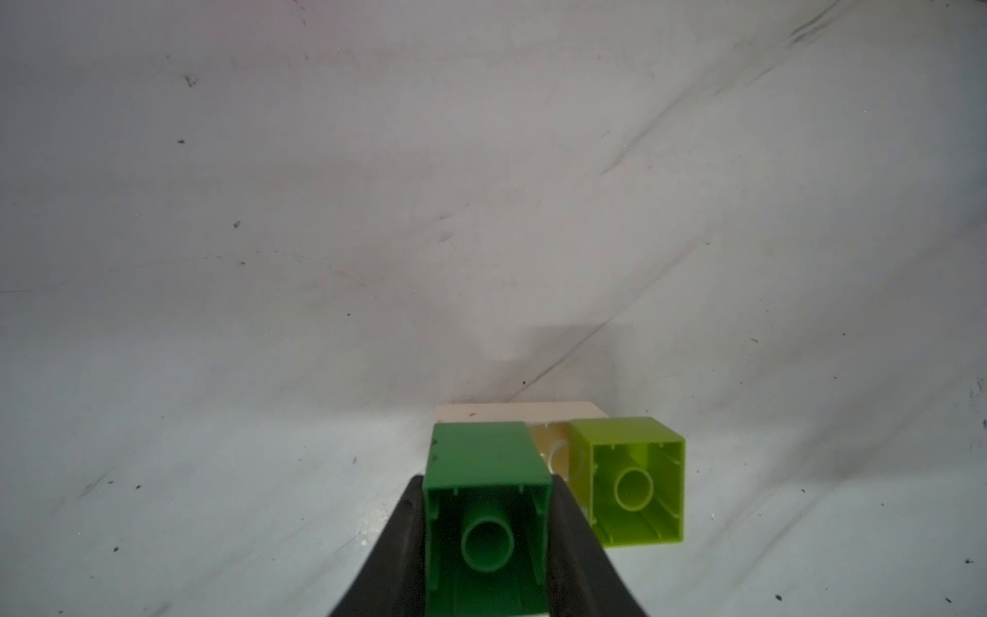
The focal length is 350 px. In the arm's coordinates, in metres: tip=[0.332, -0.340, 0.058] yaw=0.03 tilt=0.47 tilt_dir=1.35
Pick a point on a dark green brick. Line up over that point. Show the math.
Dark green brick: pixel (480, 454)
Where the gripper would land: (489, 496)
Offset right in the picture ≈ -0.003 m
Offset up in the picture ≈ 0.011 m
Picture right, in the arm's axes = (cos(yaw), sin(yaw)) = (cos(0.03), sin(0.03)) = (1.000, 0.030)
Picture up, in the arm's axes = (-sin(yaw), cos(yaw)) = (-0.030, 1.000)
Move = offset right × picture right + offset up × picture up = -0.003 × (1.000, 0.030) + 0.011 × (-0.030, 1.000) = (-0.003, 0.011) m
Goal = tip + move = (0.332, -0.340) + (-0.003, 0.011) = (0.329, -0.329) m
Length of the move = √((-0.003)² + 0.011²) = 0.011 m
Already lined up (within 0.02 m)? 0.011 < 0.02, so yes
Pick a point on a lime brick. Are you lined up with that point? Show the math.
Lime brick: pixel (631, 480)
Where the gripper would land: (489, 496)
Offset right in the picture ≈ 0.046 m
Offset up in the picture ≈ -0.003 m
Picture right, in the arm's axes = (cos(yaw), sin(yaw)) = (cos(0.03), sin(0.03)) = (1.000, 0.030)
Picture up, in the arm's axes = (-sin(yaw), cos(yaw)) = (-0.030, 1.000)
Move = offset right × picture right + offset up × picture up = 0.046 × (1.000, 0.030) + (-0.003) × (-0.030, 1.000) = (0.046, -0.002) m
Goal = tip + move = (0.332, -0.340) + (0.046, -0.002) = (0.378, -0.342) m
Length of the move = √(0.046² + (-0.002)²) = 0.046 m
Lined up (within 0.02 m)? 0.046 ≥ 0.02, so no
